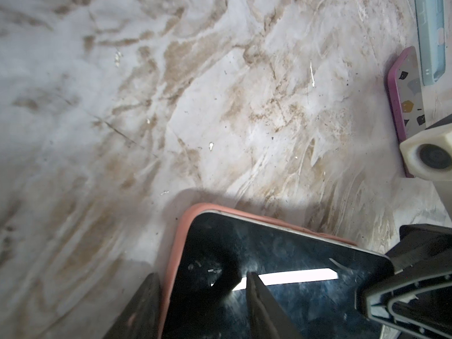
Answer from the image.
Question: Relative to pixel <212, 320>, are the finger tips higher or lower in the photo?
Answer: Higher.

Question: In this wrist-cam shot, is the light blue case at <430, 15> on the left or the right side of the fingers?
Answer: Right.

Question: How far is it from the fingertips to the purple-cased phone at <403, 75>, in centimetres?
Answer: roughly 30.0 centimetres

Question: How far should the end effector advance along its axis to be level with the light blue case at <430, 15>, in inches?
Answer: Approx. 10.3 inches.

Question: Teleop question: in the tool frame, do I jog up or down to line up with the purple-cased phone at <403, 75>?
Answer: Up.

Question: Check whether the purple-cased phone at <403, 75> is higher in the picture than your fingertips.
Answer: Yes.

